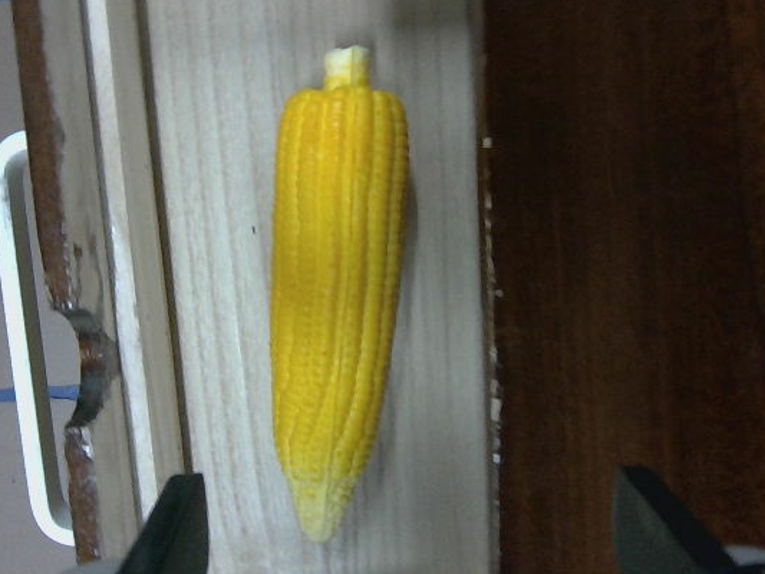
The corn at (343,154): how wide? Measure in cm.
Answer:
4.5
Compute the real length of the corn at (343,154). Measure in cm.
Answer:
19.3
